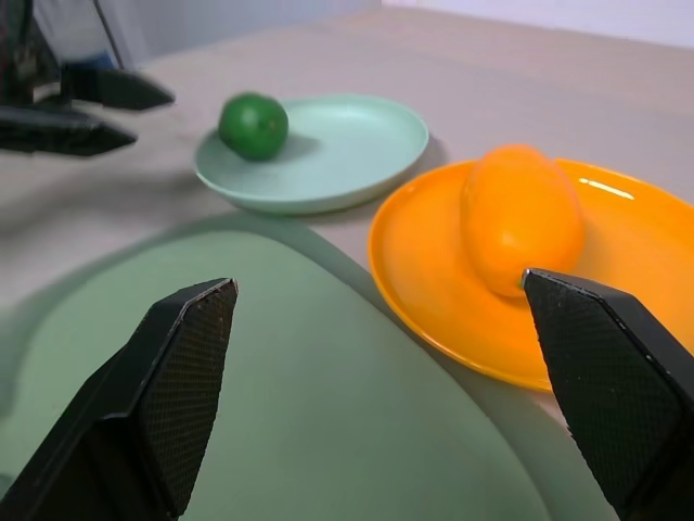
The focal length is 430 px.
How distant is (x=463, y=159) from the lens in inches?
13.52

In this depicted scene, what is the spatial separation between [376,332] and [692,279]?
166mm

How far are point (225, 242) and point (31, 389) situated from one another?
133mm

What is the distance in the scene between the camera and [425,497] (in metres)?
0.158

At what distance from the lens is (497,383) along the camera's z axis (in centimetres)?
19.1

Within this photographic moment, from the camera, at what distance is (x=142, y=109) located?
308 mm

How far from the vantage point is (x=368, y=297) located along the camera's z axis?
237mm

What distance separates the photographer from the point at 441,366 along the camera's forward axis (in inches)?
7.89

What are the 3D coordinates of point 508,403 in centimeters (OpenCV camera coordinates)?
(7.2, 6.2, 18.4)

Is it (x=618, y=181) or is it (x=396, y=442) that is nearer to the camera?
(x=396, y=442)

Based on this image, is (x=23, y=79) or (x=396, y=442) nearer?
(x=396, y=442)

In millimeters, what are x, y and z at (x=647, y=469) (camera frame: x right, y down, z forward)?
(45, 31, 62)

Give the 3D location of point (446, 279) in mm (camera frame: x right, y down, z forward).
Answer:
(59, 11, 239)

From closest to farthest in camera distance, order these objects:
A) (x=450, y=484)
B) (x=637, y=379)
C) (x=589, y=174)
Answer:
(x=637, y=379), (x=450, y=484), (x=589, y=174)

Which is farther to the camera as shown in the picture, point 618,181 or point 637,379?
point 618,181

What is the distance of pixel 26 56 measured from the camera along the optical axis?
253 mm

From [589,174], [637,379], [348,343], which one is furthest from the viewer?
[589,174]

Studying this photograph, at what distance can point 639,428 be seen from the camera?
64 mm

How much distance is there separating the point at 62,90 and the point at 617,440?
1.147 feet

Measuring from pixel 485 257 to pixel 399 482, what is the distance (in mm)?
110

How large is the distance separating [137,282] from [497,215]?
0.700 ft

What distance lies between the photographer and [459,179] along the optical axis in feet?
0.984

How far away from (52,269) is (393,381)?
0.799ft
